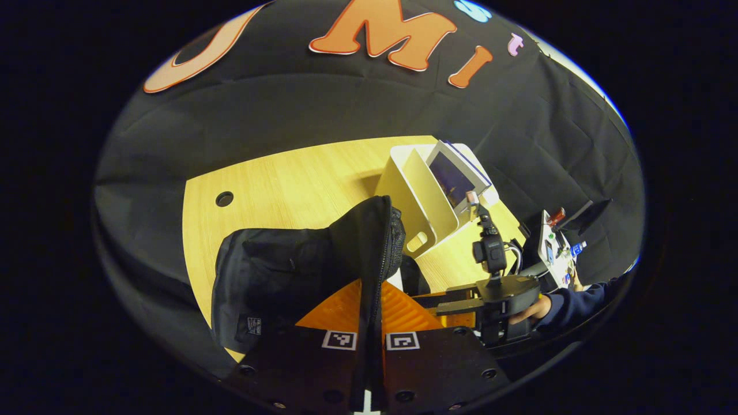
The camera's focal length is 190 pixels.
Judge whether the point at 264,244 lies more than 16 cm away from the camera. yes
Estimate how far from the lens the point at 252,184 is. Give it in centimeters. roughly 46.0 cm
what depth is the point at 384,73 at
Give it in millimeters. roughly 398 mm
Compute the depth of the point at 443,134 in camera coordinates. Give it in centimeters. roughly 84.6 cm
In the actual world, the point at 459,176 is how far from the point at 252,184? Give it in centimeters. roughly 55.1 cm
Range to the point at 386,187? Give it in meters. roughly 0.434 m
